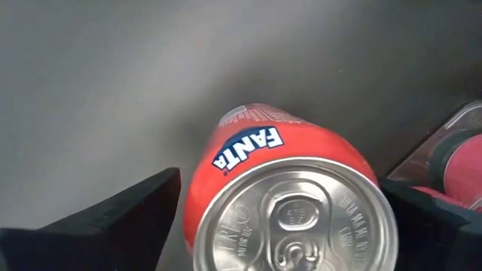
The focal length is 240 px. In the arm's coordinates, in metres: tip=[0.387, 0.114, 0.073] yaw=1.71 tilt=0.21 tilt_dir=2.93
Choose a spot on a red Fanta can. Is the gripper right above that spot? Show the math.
Red Fanta can: pixel (290, 203)
Spot straight below the gripper: (265, 180)
Gap right in the picture ≈ 0.000 m
Gap up in the picture ≈ 0.008 m (measured parallel to the ground, though from here the point appears below the landing spot)
Picture right, in the arm's axes = (cos(yaw), sin(yaw)) = (cos(1.71), sin(1.71)) = (-0.139, 0.990)
Picture up, in the arm's axes = (-sin(yaw), cos(yaw)) = (-0.990, -0.139)
Move = gap right · picture right + gap up · picture up = 0.000 · (-0.139, 0.990) + 0.008 · (-0.990, -0.139) = (-0.008, -0.001) m
Target = tip + move = (0.387, 0.114) + (-0.008, -0.001) = (0.379, 0.113) m
Distance to move = √((-0.008)² + (-0.001)²) = 0.008 m
Lined up (within 0.02 m)? 0.008 < 0.02, so yes
